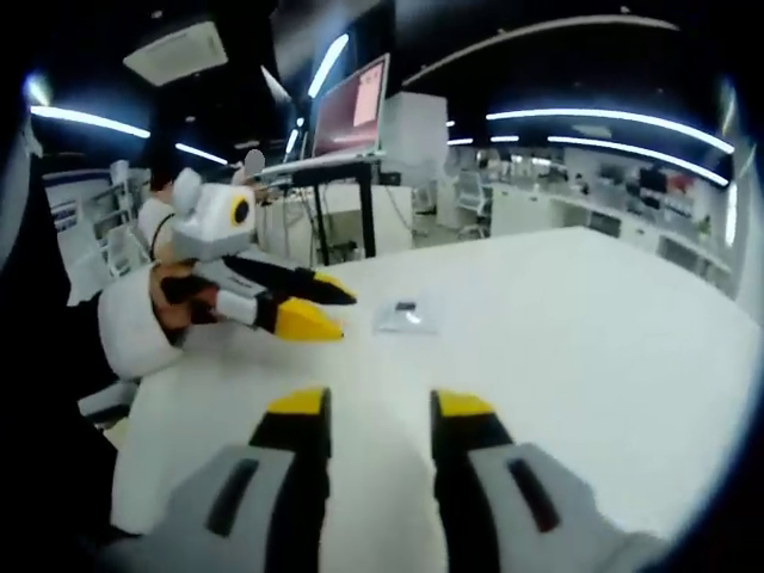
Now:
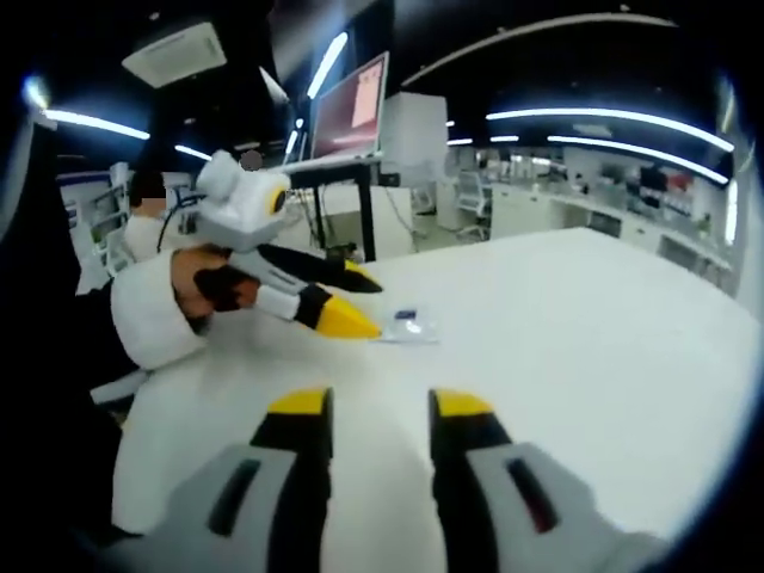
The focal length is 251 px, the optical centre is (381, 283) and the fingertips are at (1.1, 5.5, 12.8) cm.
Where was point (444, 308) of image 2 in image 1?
[443, 303]
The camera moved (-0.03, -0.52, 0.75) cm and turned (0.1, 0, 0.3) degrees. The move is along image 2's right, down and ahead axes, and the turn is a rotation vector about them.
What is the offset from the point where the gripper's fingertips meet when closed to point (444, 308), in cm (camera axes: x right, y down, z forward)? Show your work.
Same point in image 1: (443, 303)
Lens distortion: small
Without the rotation = (443, 303) rotated by (-0.1, 0, -0.3) degrees = (443, 303)
Parallax in y = 303 − 308 = -5 px, too small to triangulate
Depth ≈ 27.4 cm
Right of the camera ≈ 7.1 cm
Down from the camera ≈ 2.8 cm
Offset = (right, down, depth) − fingertips = (7.1, 2.8, 27.4) − (1.1, 5.5, 12.8) = (6.0, -2.7, 14.6) cm
Between the fingers? no
